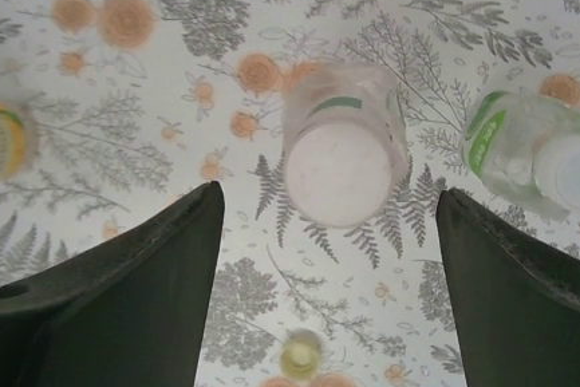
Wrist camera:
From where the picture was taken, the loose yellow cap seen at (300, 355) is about 40.5 cm away.
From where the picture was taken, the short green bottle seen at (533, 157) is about 24.0 cm away.
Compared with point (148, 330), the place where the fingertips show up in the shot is higher.
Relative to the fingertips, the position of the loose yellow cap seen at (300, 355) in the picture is lower.
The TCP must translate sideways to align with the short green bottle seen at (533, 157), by 9.2 cm to the right.
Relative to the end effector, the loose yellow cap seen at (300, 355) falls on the left.
